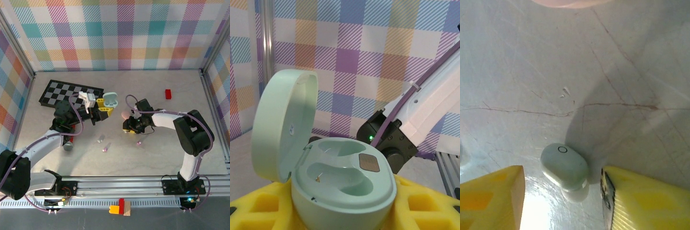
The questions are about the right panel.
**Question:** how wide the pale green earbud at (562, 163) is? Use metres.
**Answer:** 0.016 m

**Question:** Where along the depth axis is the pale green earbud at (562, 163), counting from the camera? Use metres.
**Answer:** 0.092 m

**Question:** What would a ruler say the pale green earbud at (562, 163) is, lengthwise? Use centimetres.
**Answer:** 2.6 cm

